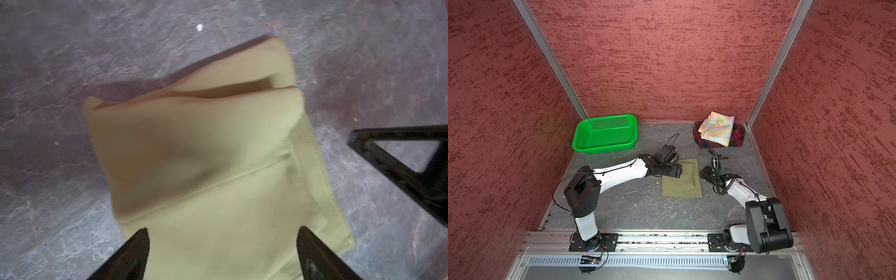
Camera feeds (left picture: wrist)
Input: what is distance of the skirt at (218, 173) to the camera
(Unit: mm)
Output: Around 156 millimetres
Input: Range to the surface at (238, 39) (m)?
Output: Around 0.197 metres
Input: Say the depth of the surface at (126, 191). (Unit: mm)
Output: Around 136 millimetres
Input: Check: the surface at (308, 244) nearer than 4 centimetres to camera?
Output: No
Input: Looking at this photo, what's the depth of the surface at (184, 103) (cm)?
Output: Around 13.0 centimetres
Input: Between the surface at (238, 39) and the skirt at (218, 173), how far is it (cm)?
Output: Around 14.5 centimetres
